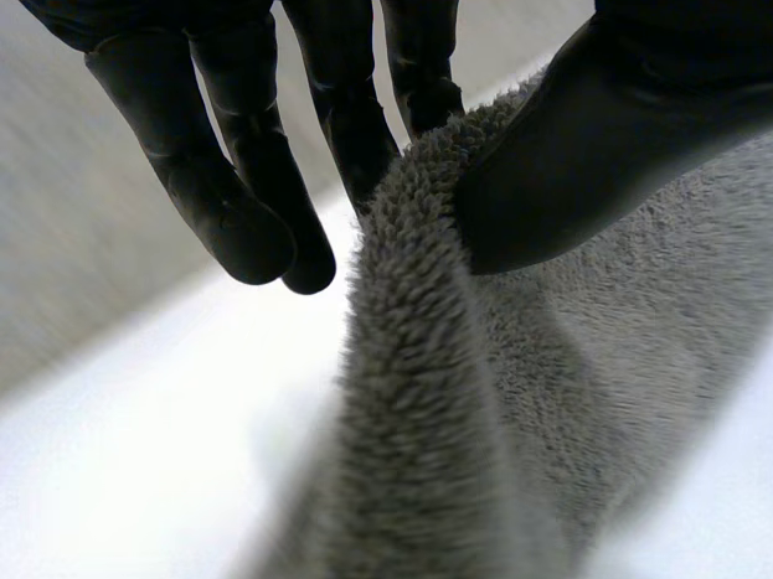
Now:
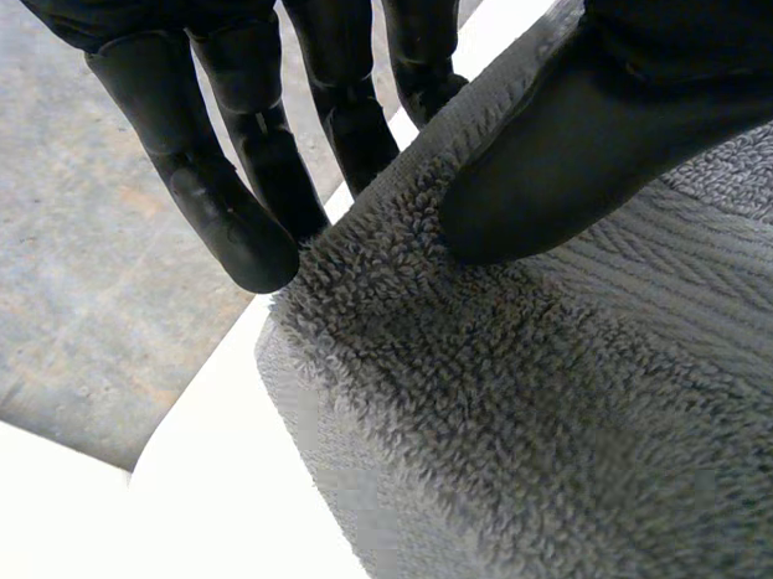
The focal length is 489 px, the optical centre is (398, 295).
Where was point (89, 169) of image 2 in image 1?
out of view
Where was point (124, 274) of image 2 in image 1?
out of view
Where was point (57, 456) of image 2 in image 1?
out of view
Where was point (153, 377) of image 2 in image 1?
out of view
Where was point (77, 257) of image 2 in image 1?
out of view
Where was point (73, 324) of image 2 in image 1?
out of view
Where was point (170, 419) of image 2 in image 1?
out of view
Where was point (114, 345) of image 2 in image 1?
out of view
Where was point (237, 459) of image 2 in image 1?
out of view
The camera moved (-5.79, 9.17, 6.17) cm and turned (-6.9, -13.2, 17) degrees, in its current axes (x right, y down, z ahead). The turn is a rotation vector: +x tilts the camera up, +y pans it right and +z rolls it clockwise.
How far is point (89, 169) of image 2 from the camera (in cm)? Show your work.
Same point in image 1: out of view, so can't triangulate
Estimated depth: about 45.7 cm
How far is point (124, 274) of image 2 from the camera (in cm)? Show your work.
Same point in image 1: out of view, so can't triangulate
Estimated depth: about 48.9 cm
